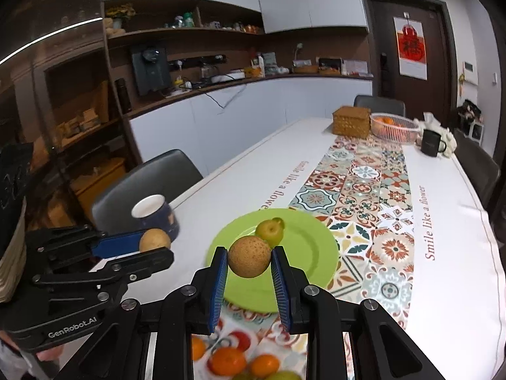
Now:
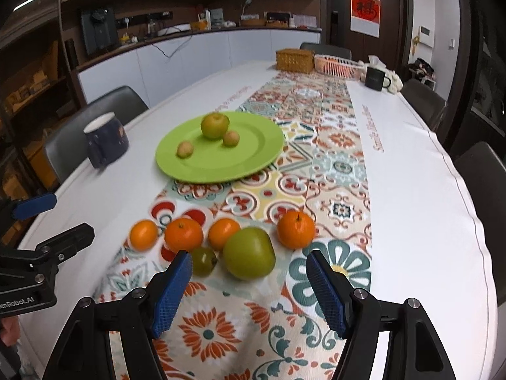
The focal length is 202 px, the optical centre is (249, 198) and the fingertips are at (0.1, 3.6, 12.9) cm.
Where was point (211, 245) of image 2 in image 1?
[252, 373]
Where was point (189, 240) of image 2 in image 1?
[233, 368]
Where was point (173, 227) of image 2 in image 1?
[221, 358]
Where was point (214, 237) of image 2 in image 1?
[255, 371]
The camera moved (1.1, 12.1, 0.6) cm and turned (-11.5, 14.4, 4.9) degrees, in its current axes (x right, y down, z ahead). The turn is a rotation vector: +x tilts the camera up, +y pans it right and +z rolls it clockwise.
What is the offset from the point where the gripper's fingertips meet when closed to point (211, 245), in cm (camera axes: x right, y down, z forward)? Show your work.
Match in image 1: (252, 373)
Lens distortion: too large to triangulate
Estimated depth ≈ 19.8 cm
Right of the camera ≈ -3.8 cm
Down from the camera ≈ 4.8 cm
Offset = (right, down, depth) − fingertips = (-3.8, 4.8, 19.8) − (0.1, 3.6, 12.9) = (-3.9, 1.2, 6.9) cm
Would closing now pinch that exact spot? no
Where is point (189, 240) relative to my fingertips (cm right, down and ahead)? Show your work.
Match in image 1: (233, 368)
Lens distortion: too large to triangulate
Estimated depth ≈ 18.9 cm
Right of the camera ≈ -5.9 cm
Down from the camera ≈ 4.1 cm
Offset = (right, down, depth) − fingertips = (-5.9, 4.1, 18.9) − (0.1, 3.6, 12.9) = (-6.0, 0.5, 6.0) cm
Would closing now pinch that exact spot? no
